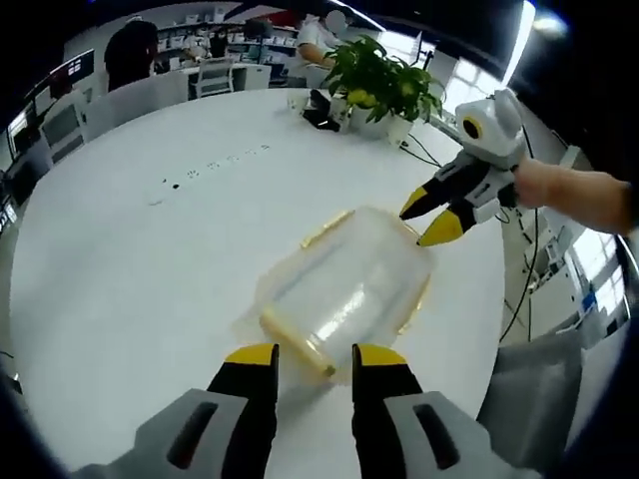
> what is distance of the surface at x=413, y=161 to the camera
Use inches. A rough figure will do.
around 22 in
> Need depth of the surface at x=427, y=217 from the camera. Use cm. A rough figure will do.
around 39 cm
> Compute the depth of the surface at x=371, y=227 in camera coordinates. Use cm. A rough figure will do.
around 32 cm
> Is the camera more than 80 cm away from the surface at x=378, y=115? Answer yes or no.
no
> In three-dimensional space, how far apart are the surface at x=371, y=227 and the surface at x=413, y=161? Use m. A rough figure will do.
around 0.41 m
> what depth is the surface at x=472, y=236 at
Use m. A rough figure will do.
around 0.41 m
